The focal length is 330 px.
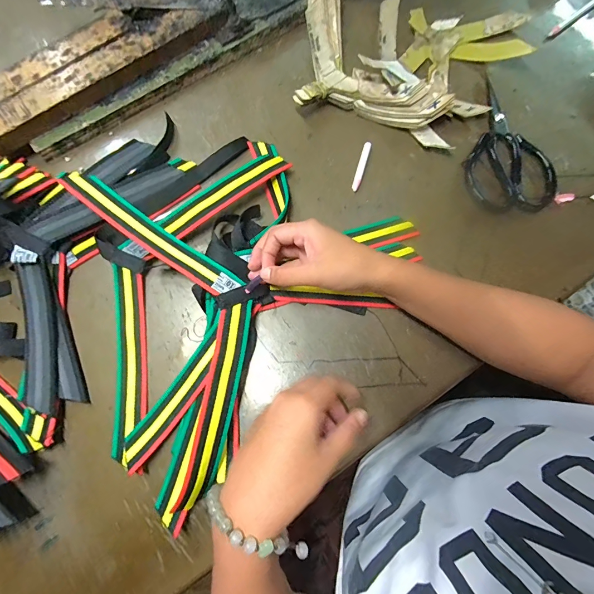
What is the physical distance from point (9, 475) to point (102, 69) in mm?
427

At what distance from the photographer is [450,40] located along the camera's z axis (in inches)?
17.04

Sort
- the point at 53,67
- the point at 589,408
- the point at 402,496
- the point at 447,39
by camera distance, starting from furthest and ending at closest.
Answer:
the point at 447,39, the point at 53,67, the point at 402,496, the point at 589,408

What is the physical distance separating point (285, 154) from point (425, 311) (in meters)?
0.25

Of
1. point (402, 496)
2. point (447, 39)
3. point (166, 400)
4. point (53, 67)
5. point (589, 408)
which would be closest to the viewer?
point (589, 408)

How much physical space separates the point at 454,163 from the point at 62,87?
1.517ft

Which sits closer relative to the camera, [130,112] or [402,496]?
[402,496]

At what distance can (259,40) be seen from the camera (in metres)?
0.43

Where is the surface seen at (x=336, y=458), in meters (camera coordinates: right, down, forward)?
(0.029, 0.119, 0.241)

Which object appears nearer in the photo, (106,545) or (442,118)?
(106,545)

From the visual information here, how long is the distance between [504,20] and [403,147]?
9.61 inches

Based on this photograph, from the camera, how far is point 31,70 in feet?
1.23

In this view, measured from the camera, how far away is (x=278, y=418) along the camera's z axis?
0.773 feet

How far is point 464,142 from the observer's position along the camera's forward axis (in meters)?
0.40

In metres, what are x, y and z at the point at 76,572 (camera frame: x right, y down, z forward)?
(-0.201, 0.251, 0.299)

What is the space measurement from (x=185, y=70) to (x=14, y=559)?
54.6 centimetres

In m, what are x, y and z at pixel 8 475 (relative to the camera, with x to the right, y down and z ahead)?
(-0.252, 0.156, 0.287)

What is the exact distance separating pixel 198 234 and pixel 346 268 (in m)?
0.18

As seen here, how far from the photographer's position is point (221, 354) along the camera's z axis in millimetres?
313

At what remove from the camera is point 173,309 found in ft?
1.16

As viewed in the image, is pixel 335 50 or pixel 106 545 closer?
pixel 106 545

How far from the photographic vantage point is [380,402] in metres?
0.33

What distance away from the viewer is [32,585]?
29.5cm
